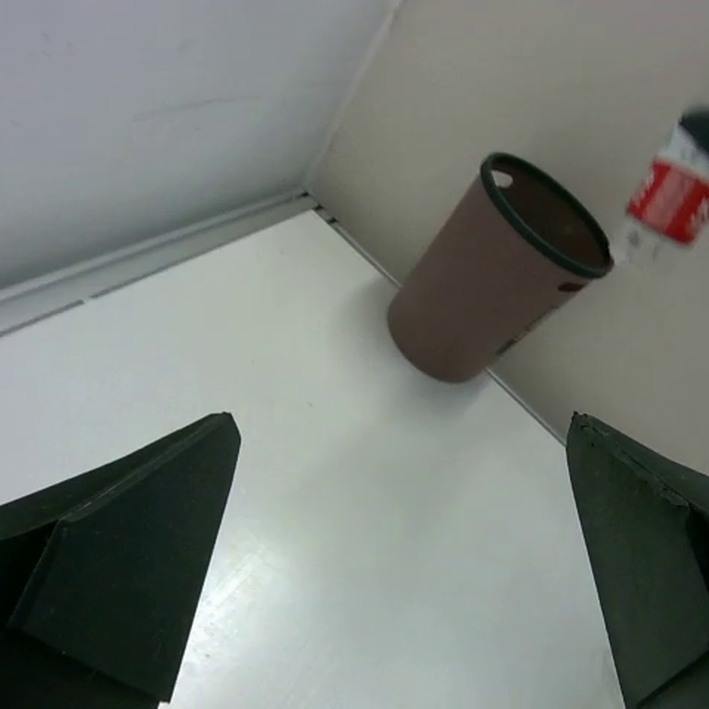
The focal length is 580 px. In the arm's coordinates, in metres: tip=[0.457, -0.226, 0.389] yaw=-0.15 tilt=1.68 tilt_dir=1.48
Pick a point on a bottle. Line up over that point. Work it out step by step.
Bottle: at (674, 203)
Going straight down, the gripper lands: below the picture
Error right in the picture ≈ 0.243 m
Error up in the picture ≈ 0.332 m
Picture right, in the arm's axes = (cos(yaw), sin(yaw)) = (cos(-0.15), sin(-0.15)) = (0.989, -0.149)
Picture up, in the arm's axes = (-sin(yaw), cos(yaw)) = (0.149, 0.989)
Move = error right · picture right + error up · picture up = 0.243 · (0.989, -0.149) + 0.332 · (0.149, 0.989) = (0.290, 0.292) m
Goal = tip + move = (0.457, -0.226) + (0.290, 0.292) = (0.747, 0.066) m
Length of the move = √(0.290² + 0.292²) = 0.412 m
Lined up already (within 0.02 m)? 0.412 ≥ 0.02, so no
